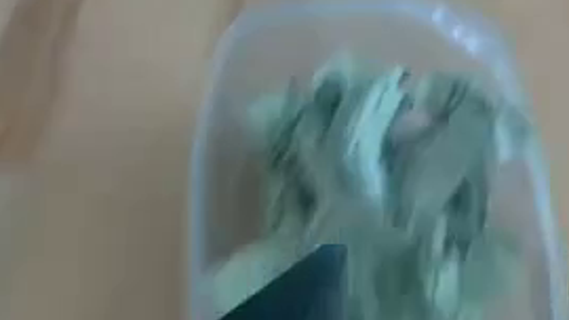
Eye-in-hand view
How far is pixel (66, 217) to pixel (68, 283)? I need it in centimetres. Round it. 2 cm
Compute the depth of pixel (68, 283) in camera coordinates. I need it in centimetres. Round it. 22 cm
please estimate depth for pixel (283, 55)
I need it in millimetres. 215 mm
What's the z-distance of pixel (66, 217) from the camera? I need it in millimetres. 231 mm
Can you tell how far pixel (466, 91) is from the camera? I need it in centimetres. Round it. 20 cm
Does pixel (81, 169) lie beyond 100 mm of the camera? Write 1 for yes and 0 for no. 1
